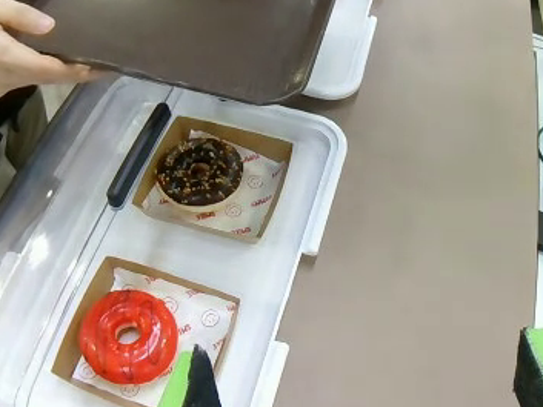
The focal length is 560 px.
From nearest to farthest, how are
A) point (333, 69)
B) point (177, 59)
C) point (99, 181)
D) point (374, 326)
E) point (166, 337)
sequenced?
1. point (177, 59)
2. point (166, 337)
3. point (374, 326)
4. point (99, 181)
5. point (333, 69)

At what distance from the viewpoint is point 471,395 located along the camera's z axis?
0.502 m

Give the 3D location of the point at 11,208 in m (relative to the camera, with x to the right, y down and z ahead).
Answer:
(-0.280, 0.007, 0.557)

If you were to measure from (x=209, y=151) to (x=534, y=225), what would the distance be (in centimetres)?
38.9

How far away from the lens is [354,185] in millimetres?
632

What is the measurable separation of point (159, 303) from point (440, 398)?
0.284 m

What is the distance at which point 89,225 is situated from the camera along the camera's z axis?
1.916 ft

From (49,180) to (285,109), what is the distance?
0.285 meters

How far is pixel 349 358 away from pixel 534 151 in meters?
0.379

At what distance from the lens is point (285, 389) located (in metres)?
0.504

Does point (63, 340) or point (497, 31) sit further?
point (497, 31)

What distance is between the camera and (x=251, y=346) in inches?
20.36

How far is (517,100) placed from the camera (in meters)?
0.724

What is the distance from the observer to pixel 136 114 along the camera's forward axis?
2.139 ft

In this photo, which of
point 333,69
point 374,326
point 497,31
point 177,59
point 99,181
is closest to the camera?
point 177,59

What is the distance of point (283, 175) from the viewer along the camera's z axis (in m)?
0.618

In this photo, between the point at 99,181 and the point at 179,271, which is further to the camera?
the point at 99,181

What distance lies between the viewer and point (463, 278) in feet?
1.876

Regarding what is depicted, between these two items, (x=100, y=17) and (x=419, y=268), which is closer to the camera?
(x=100, y=17)

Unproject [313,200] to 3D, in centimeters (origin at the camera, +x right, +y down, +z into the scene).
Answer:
(4.5, -0.3, 60.6)

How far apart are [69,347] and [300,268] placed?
0.805 feet

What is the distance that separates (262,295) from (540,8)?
7.069 ft

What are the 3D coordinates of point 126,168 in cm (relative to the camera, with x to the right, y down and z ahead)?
(-10.3, -2.5, 38.7)
